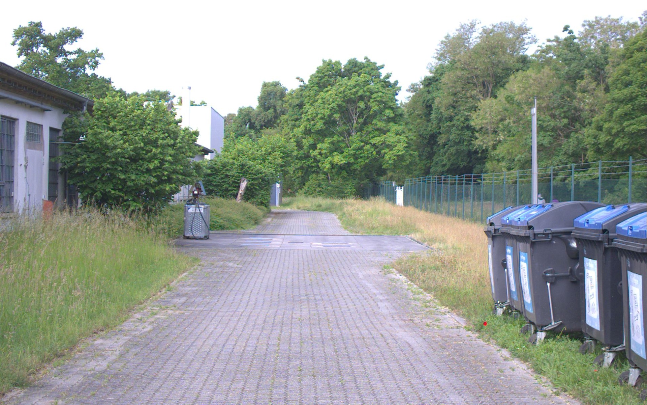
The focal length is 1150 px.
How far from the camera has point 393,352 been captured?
11.6 meters

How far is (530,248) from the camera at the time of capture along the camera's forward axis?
37.7 feet

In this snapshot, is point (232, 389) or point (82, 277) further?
point (82, 277)

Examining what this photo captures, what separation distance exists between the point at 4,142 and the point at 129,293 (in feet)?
36.8

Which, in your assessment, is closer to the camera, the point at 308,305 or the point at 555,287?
the point at 555,287

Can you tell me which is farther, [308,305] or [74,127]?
[74,127]

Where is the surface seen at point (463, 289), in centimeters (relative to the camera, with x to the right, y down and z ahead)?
(227, 144, 1848)

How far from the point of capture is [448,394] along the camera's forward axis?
30.3ft

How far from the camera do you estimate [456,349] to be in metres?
12.1

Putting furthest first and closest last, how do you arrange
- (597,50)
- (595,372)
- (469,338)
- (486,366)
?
1. (597,50)
2. (469,338)
3. (486,366)
4. (595,372)

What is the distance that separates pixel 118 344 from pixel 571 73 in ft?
231

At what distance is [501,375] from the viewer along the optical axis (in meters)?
10.4

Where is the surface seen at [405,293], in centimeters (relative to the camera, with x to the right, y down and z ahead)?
(143, 159, 1956)

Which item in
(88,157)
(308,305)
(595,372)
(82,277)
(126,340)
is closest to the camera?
(595,372)

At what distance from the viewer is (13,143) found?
26831mm

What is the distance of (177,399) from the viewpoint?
8878 millimetres

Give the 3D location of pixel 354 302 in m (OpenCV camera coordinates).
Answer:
(0.51, 1.59, 17.74)

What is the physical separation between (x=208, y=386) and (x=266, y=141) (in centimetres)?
6702

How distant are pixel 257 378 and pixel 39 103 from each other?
65.0 ft

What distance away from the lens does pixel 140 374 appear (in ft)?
33.0

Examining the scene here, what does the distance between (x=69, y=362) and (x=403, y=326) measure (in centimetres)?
537

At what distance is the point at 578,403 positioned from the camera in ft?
29.1

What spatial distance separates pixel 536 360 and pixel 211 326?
457cm
